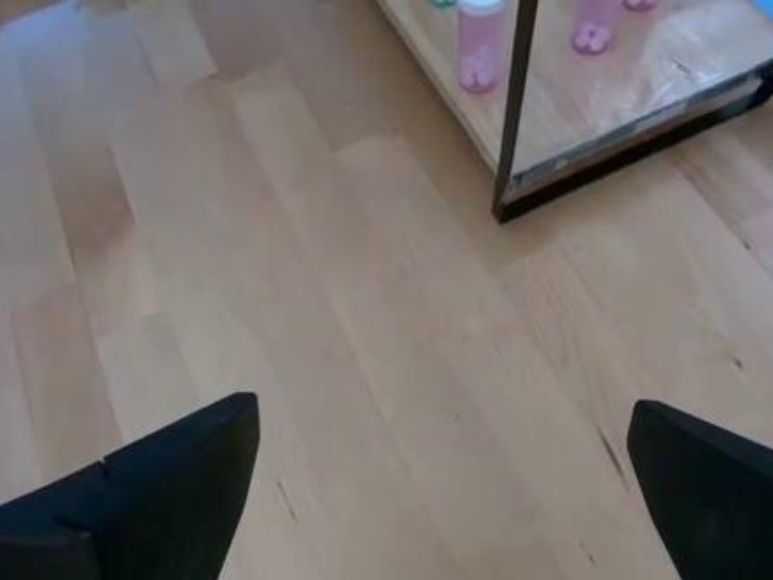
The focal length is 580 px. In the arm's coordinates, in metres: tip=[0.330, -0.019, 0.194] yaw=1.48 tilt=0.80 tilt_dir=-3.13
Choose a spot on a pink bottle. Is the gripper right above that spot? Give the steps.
Pink bottle: at (472, 32)
Where the gripper would land: (457, 533)
Error right in the picture: about 0.023 m
Error up in the picture: about 0.253 m
Picture right, in the arm's axes = (cos(yaw), sin(yaw)) = (cos(1.48), sin(1.48)) = (0.091, 0.996)
Picture up, in the arm's axes = (-sin(yaw), cos(yaw)) = (-0.996, 0.091)
Move = error right * picture right + error up * picture up = 0.023 * (0.091, 0.996) + 0.253 * (-0.996, 0.091) = (-0.250, 0.046) m
New position = tip + move = (0.330, -0.019) + (-0.250, 0.046) = (0.080, 0.027) m
Length of the move = sqrt((-0.250)^2 + 0.046^2) = 0.254 m
Lined up (within 0.02 m)? 0.254 >= 0.02, so no
